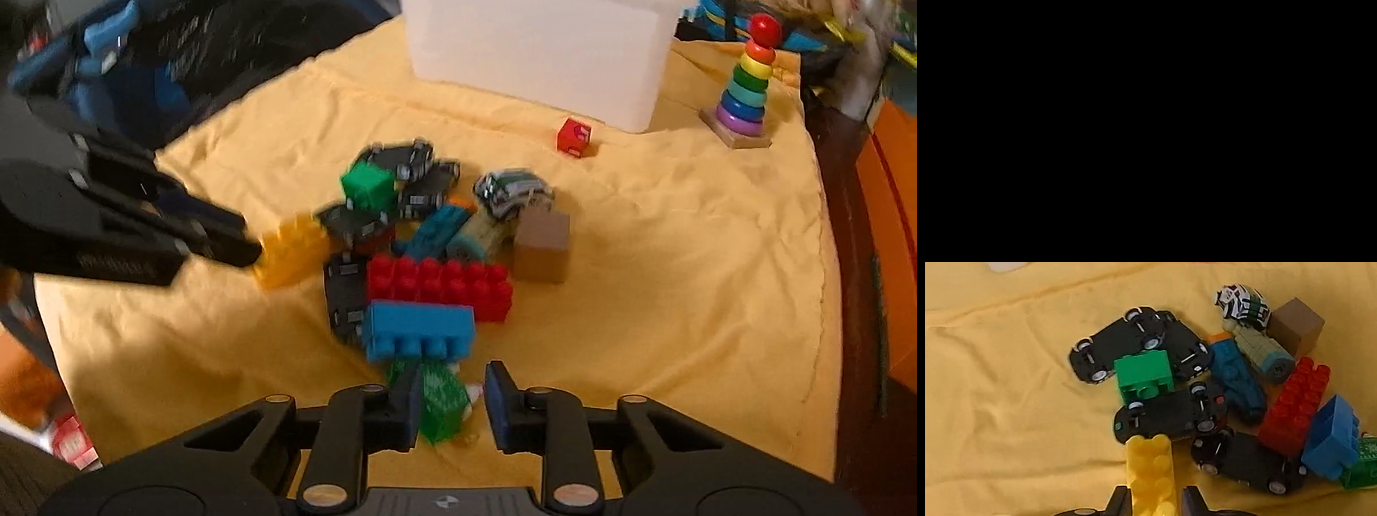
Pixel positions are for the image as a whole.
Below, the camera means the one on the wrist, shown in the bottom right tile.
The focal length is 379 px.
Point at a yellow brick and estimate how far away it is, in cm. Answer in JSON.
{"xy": [1154, 481], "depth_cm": 18.2}
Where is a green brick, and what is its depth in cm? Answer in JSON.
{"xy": [1145, 374], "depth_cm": 21.5}
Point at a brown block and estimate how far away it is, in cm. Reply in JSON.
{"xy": [1297, 329], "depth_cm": 23.7}
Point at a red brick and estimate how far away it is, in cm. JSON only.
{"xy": [1296, 405], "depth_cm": 20.2}
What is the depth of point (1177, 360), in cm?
23.9
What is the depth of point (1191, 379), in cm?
23.8
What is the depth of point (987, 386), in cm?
24.7
